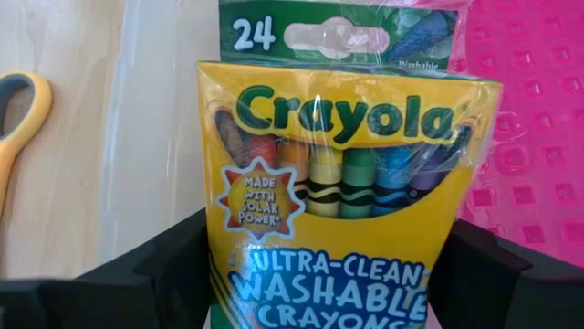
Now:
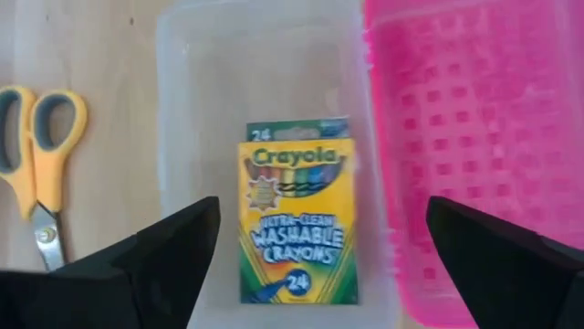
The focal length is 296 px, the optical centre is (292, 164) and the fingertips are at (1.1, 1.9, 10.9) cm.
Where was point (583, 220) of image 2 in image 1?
out of view
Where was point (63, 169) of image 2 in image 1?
[10, 167]
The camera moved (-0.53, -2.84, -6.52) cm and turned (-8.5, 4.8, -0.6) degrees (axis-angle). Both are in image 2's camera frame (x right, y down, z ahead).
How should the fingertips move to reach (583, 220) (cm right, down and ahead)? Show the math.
In image 1: out of view, so can't triangulate
Depth by eye ~ 18.0 cm
Right of the camera ~ 17.9 cm
Down from the camera ~ 3.5 cm
Offset = (right, down, depth) - fingertips = (17.9, 3.5, 18.0) - (1.1, 1.9, 10.9) = (16.8, 1.6, 7.1) cm
Between the fingers? no
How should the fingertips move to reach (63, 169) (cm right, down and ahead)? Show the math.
In image 1: (10, 167)
Lens distortion: small
Without the rotation = (10, 167) rotated by (8.5, -4.8, 0.6) degrees = (-45, 118)
Parallax in x = -45 - 63 = -108 px
Pixels from centre = -45 - 292 = -337 px
Depth = (focal length * move right - pixels from centre * move ahead) / parallax = (296 * (-0.53) - (-337) * (-6.52)) / (-108) = (-156.88 - 2197.24) / (-108) = -2354.12 / (-108) = 21.8 cm
Right of the camera ~ -17.1 cm
Down from the camera ~ 0.4 cm
Offset = (right, down, depth) - fingertips = (-17.1, 0.4, 21.8) - (1.1, 1.9, 10.9) = (-18.2, -1.5, 10.9) cm
Between the fingers? no
